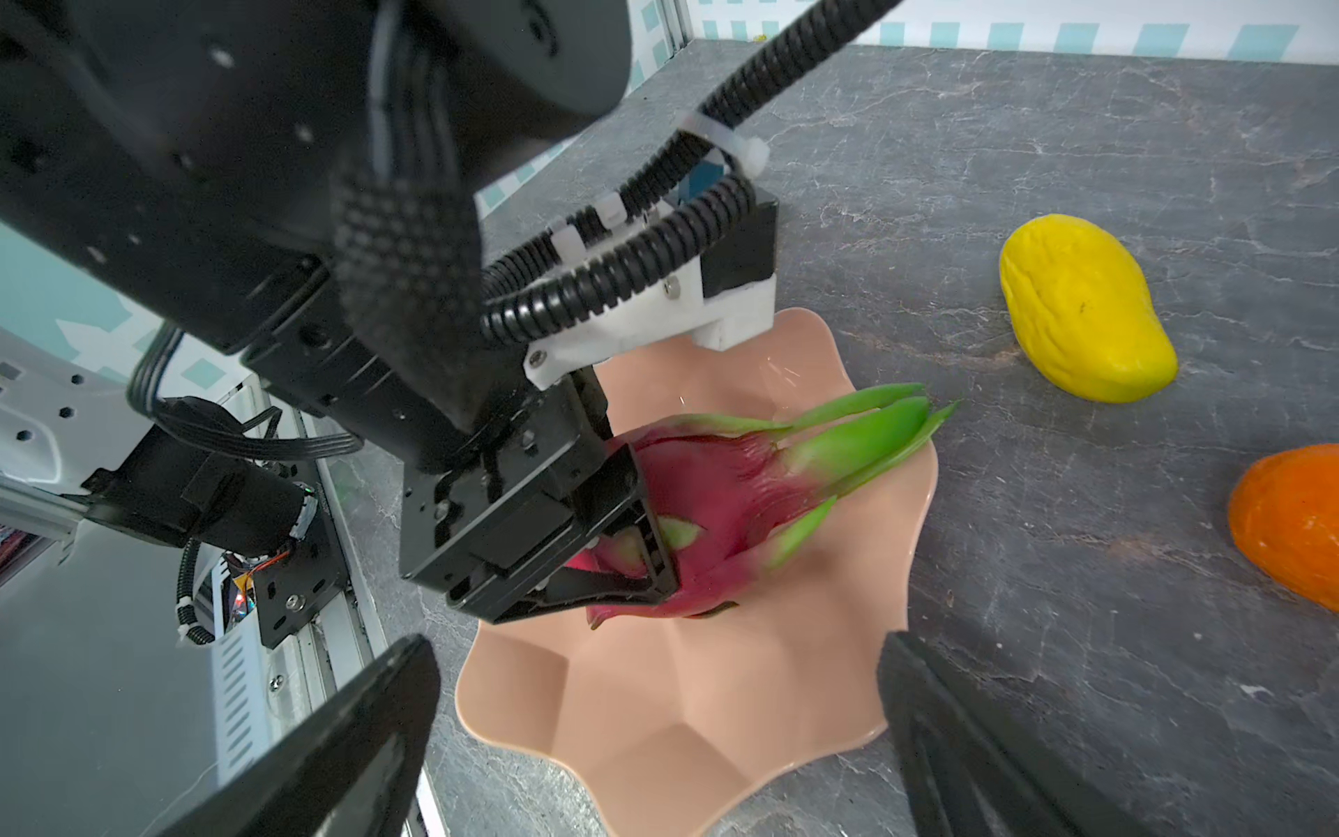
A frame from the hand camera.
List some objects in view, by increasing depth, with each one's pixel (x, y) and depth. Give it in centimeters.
- pink plate: [667, 725], 21.8 cm
- yellow mango: [1080, 307], 23.6 cm

